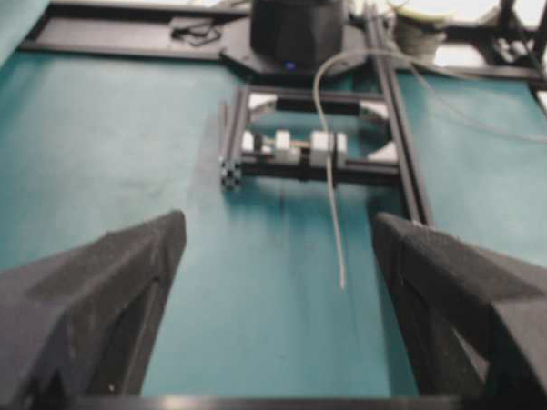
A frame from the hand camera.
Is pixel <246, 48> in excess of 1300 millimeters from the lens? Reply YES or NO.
NO
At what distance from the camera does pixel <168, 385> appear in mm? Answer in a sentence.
It's 389 millimeters away.
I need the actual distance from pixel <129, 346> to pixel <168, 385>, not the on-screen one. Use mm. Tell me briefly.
Around 271 millimeters, point to point.
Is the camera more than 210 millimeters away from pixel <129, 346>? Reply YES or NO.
NO
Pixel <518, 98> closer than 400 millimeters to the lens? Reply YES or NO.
NO
